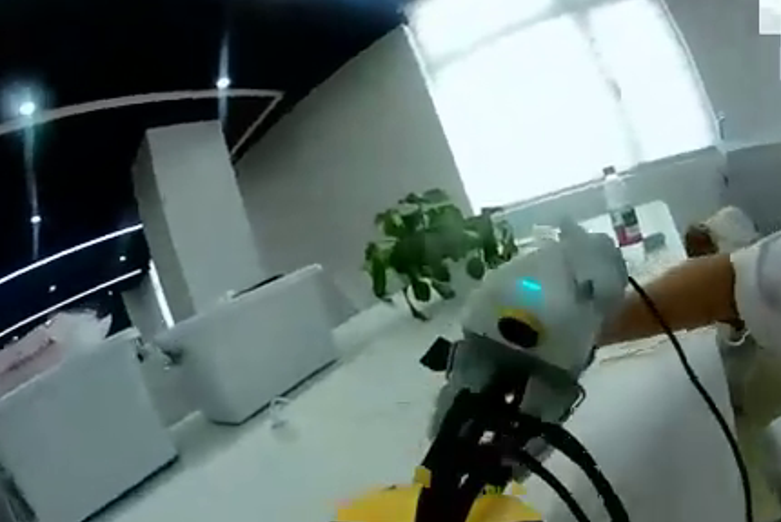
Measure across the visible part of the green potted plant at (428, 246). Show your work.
Real size ≈ 32.6 cm
Opposite edges: (373, 287), (470, 217)
Apparent size = √((470 − 373)² + (287 − 217)²) = 120 px
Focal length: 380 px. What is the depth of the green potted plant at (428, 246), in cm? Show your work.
Depth = focal length × real size / apparent size = 380 × 32.6 / 120 = 103.2 cm
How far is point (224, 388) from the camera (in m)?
0.680
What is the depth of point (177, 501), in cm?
43.6
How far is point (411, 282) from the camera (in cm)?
110.1
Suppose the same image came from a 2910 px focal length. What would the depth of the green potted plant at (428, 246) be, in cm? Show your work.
Depth = focal length × real size / apparent size = 2910 × 32.6 / 120 = 790.5 cm
